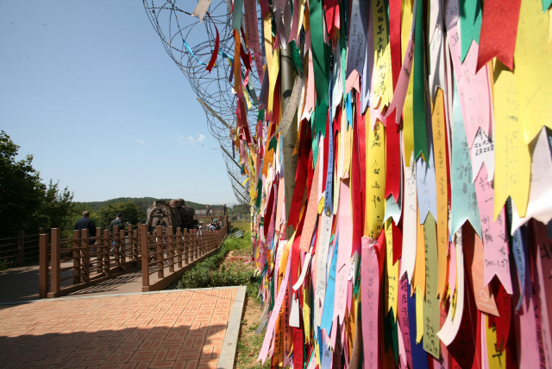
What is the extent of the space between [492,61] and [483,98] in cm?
5

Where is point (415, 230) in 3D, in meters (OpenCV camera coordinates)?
(0.26, 0.09, 0.55)

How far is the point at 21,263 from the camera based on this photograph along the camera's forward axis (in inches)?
426

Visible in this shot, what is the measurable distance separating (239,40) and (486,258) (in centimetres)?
131

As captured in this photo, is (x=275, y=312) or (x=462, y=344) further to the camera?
(x=275, y=312)

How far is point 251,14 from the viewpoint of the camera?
1.42 m

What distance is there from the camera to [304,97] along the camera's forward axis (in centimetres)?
105

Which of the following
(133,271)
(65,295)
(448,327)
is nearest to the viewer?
(448,327)

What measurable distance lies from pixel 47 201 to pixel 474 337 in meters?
20.8

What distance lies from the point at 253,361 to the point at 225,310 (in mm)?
1642

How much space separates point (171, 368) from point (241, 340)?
3.44ft

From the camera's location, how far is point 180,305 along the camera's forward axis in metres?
4.95

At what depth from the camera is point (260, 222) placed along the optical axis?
11.0ft

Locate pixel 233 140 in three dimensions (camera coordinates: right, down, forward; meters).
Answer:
(-0.76, -0.79, 5.24)

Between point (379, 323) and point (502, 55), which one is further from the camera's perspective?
point (379, 323)

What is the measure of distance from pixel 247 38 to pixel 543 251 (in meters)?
1.53

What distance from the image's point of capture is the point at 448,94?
47cm

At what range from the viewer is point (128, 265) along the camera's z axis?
8898 millimetres

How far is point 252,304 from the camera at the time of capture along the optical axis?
5277 mm

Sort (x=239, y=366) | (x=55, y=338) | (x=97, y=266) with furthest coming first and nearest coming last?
1. (x=97, y=266)
2. (x=55, y=338)
3. (x=239, y=366)

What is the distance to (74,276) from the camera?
644 centimetres

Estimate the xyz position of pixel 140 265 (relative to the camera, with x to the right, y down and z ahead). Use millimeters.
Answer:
(-4418, 2637, 9516)

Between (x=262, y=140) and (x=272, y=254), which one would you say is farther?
(x=262, y=140)
